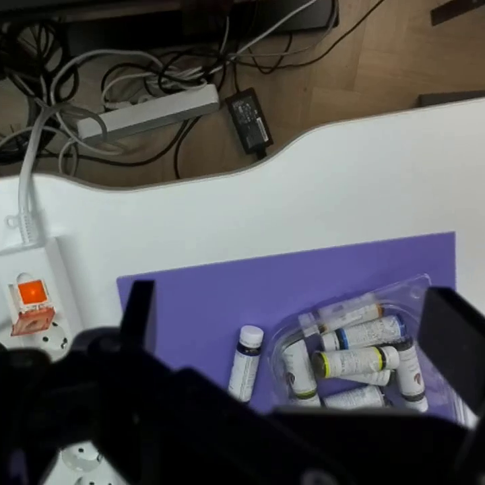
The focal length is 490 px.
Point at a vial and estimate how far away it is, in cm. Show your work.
Location: (371, 359)
Edges: (312, 366), (398, 358)
Size in the image = sqrt((398 - 312)**2 + (366 - 358)**2) = 86 px
True size ~ 8.3 cm
Depth = focal length * true size / size in the image = 490 * 8.3 / 86 = 47.3 cm
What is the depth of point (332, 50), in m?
1.124
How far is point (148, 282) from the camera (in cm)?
15.3
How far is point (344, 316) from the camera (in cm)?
46.1
